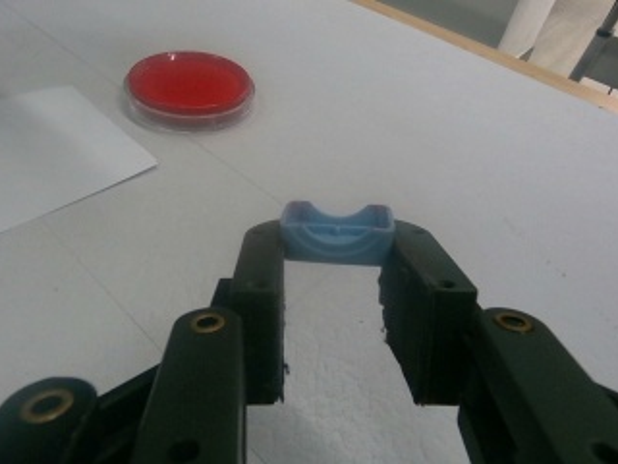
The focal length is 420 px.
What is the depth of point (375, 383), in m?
0.154
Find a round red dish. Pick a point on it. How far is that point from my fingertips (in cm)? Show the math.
Where the fingertips would meet: pixel (329, 256), depth ≈ 11.2 cm
Round red dish: pixel (190, 89), depth ≈ 25.7 cm
Forward = object depth - fingertip depth = 25.7 - 11.2 = 14.5 cm
Right of the fingertips ≈ -7.4 cm
Down from the fingertips ≈ -9.3 cm
Total distance = sqrt(forward^2 + right^2 + down^2) = sqrt(14.5^2 + (-7.4)^2 + (-9.3)^2) = 18.7 cm
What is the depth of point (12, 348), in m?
0.145
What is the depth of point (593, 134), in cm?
31.3
